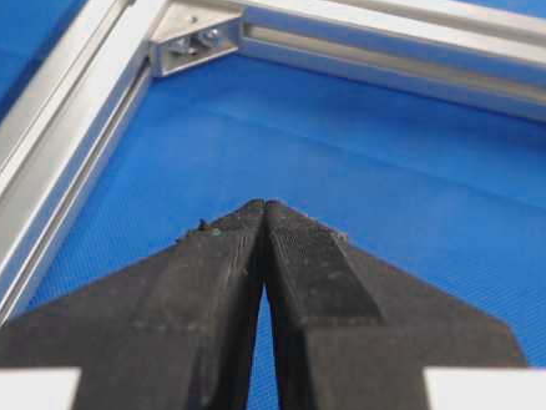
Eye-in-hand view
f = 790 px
**Question:** Estimate the camera's range to the corner bracket. Answer in centimeters.
**Answer:** 32.4

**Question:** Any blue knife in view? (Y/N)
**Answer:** N

